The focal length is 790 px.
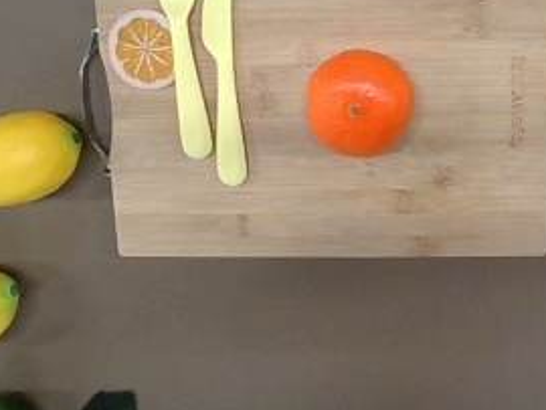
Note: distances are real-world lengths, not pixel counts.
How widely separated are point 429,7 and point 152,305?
0.321m

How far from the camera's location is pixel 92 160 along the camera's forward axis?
0.629 m

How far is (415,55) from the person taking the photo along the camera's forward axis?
21.59 inches

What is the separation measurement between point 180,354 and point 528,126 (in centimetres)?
33.1

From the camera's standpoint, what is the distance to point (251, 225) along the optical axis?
0.611 m

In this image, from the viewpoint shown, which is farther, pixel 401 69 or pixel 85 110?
pixel 85 110

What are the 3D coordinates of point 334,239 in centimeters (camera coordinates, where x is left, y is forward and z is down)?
(-4.8, 60.4, 2.5)

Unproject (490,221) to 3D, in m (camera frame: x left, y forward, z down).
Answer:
(-0.163, 0.577, 0.013)

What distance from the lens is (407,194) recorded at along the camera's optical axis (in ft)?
1.910

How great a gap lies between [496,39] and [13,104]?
0.363m

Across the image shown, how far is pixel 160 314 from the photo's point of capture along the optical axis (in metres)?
0.661

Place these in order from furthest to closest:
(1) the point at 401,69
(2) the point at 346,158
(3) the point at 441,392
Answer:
(3) the point at 441,392 > (2) the point at 346,158 > (1) the point at 401,69

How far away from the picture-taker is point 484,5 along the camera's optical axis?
527 millimetres

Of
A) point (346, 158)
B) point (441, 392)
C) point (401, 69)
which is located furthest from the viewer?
point (441, 392)

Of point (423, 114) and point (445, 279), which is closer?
point (423, 114)

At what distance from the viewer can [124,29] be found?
57.7 centimetres

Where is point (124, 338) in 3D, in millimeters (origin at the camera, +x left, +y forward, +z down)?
(114, 673, 104)

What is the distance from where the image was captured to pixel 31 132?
1.914 feet

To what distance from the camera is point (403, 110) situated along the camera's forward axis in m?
0.519

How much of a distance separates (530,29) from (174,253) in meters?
0.316

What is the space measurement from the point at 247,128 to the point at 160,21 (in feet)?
0.322

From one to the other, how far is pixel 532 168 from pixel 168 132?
27.0cm

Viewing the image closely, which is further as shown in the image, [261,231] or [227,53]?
[261,231]
